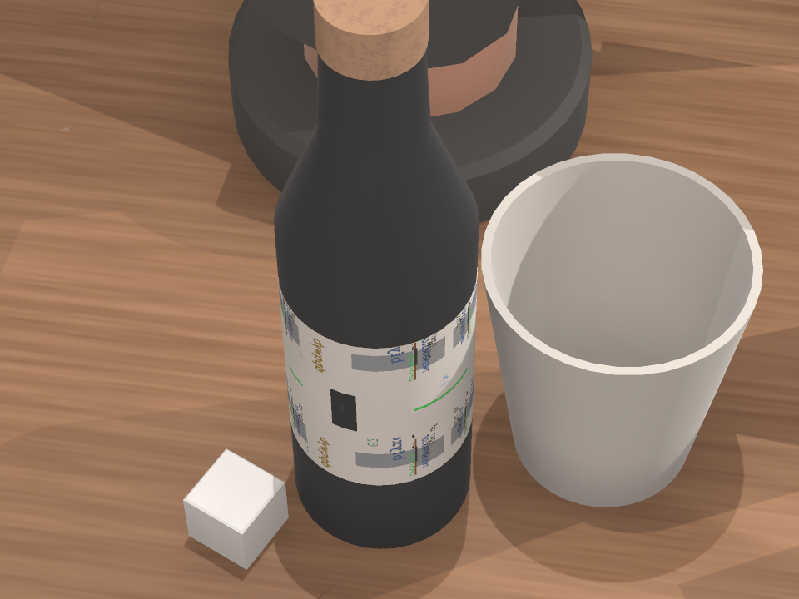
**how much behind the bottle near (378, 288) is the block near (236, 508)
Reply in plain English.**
About 0.095 m further away.

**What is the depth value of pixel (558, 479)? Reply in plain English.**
About 0.737 m.

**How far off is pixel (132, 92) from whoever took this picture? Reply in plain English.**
About 0.860 m from the camera.

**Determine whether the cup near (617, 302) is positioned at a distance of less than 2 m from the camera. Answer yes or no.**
Yes

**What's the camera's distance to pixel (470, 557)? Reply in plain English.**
Pixel (470, 557) sits about 0.734 m away.

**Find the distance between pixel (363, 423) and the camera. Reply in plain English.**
Close to 0.676 m.

